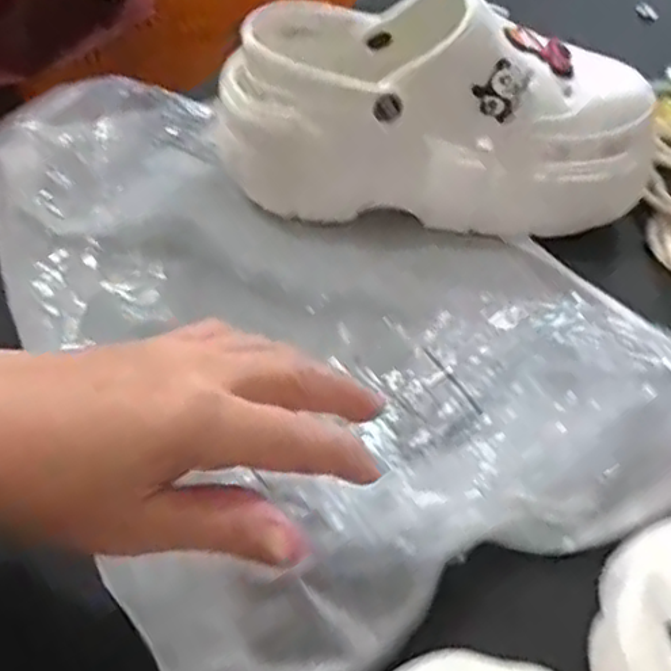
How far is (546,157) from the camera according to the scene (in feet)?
1.511

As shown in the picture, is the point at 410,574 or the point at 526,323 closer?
the point at 410,574

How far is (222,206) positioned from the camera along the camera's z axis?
50.2 centimetres

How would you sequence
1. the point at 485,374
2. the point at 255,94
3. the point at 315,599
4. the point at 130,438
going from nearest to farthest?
1. the point at 130,438
2. the point at 315,599
3. the point at 485,374
4. the point at 255,94

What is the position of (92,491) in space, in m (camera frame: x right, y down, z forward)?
(-0.072, 0.046, 0.254)

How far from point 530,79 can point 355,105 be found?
0.314ft

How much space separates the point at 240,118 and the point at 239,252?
76 mm

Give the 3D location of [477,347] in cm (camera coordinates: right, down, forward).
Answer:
(6.9, 0.6, 41.3)

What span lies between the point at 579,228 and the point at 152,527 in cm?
33.6

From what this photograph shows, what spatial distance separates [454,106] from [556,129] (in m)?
0.057

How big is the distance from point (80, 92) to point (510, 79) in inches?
9.22

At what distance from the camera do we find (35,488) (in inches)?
9.78

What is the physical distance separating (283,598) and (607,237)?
0.988 ft

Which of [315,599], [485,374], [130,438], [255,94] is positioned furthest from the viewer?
[255,94]

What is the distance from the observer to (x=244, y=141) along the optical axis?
0.474 meters

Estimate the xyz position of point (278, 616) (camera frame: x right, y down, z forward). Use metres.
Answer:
(-0.023, 0.112, 0.347)

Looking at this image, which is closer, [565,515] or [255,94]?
[565,515]

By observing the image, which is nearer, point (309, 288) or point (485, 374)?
point (485, 374)

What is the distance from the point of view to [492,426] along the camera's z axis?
39.1cm

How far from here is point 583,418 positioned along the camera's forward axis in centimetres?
38.7

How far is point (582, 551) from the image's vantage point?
0.382 metres

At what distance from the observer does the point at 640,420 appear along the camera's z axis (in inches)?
15.08

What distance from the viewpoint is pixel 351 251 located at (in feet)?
1.613
